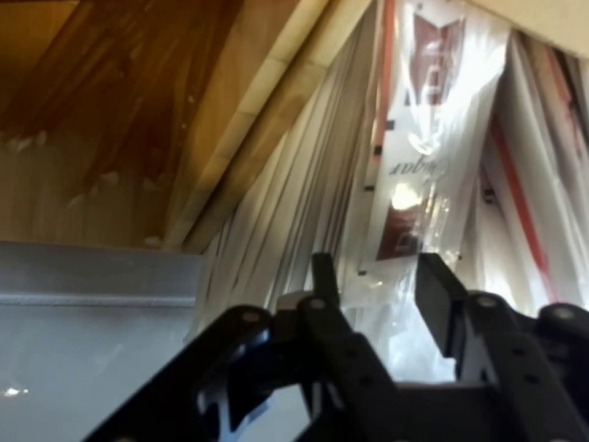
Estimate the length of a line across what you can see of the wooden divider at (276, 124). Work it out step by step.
Real size: about 1.2 cm
Opposite edges: (259, 114), (287, 131)
Apparent size = sqrt((287 - 259)^2 + (131 - 114)^2) = 33 px
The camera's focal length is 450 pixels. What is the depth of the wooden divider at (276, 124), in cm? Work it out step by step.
Depth = focal length * real size / apparent size = 450 * 1.2 / 33 = 16.4 cm
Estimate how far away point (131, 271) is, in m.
0.251
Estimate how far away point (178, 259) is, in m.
0.262
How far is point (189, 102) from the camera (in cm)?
18.7
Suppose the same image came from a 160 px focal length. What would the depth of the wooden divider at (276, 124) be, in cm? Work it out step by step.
Depth = focal length * real size / apparent size = 160 * 1.2 / 33 = 5.8 cm
